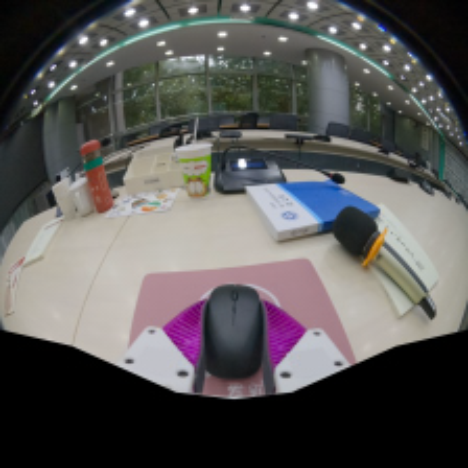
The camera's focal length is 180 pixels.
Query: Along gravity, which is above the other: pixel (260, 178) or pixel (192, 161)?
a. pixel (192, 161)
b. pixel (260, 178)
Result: a.
